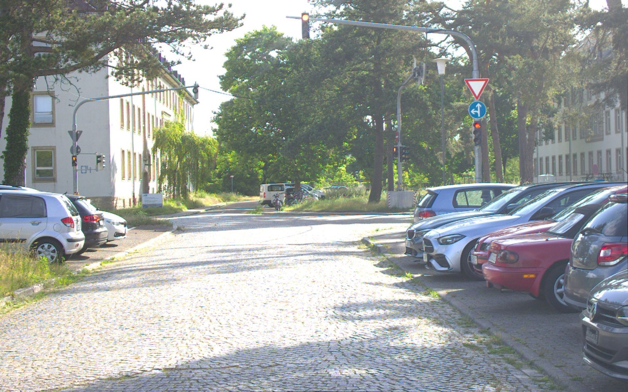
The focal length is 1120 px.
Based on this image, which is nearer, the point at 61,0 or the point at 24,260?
the point at 24,260

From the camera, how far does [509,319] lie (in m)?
12.8

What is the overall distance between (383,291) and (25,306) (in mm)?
5003

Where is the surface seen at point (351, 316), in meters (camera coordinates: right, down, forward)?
(0.45, 1.42, 12.87)

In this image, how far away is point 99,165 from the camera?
7075 centimetres

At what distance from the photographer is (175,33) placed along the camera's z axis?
42.3m

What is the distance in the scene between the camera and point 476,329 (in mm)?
12267

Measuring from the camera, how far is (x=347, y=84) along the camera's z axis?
63346 millimetres

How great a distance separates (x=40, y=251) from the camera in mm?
19786

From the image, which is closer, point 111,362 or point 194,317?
point 111,362

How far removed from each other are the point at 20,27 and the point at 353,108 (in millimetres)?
27425

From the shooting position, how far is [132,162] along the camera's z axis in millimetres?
75136

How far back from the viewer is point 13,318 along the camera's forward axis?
45.6ft

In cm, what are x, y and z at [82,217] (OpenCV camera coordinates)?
(-454, 49, 2217)

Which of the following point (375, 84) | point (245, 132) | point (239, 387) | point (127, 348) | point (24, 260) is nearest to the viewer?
point (239, 387)

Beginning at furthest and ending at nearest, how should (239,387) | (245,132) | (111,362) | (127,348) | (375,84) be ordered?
(245,132), (375,84), (127,348), (111,362), (239,387)

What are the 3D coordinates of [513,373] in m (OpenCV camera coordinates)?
(1.69, 1.52, 9.42)

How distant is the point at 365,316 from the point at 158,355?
3578mm

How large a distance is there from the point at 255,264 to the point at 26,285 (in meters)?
5.70

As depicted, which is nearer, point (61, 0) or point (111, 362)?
point (111, 362)

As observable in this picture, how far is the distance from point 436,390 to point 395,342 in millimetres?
2669

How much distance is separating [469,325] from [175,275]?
780 centimetres

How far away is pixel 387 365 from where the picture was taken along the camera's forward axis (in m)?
9.54
